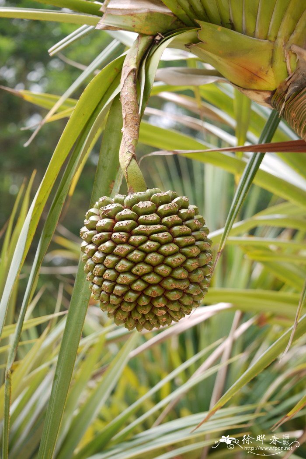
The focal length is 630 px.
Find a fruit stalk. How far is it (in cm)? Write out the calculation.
Position in the image: (131, 115)
Edge pixels: (130, 192), (138, 35)
Span in pixels = √((138 − 130)² + (192 − 35)²) = 157 px
Physical span ≈ 17.6 cm
Depth = focal length × physical span ÷ span in pixels = 630 × 17.6 ÷ 157 = 70.6 cm
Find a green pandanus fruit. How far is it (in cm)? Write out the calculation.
Position in the image: (144, 236)
Edge pixels: (135, 40), (154, 327)
Span in pixels = √((154 − 135)² + (327 − 40)²) = 288 px
Physical span ≈ 31.7 cm
Depth = focal length × physical span ÷ span in pixels = 630 × 31.7 ÷ 288 = 69.3 cm
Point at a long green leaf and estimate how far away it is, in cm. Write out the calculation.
Position in the image: (247, 180)
Edge pixels: (214, 264), (276, 111)
Span in pixels = √((276 − 214)² + (264 − 111)²) = 165 px
Physical span ≈ 21.3 cm
Depth = focal length × physical span ÷ span in pixels = 630 × 21.3 ÷ 165 = 81.3 cm
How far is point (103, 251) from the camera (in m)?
0.700
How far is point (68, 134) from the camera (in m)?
0.763
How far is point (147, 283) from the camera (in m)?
0.693
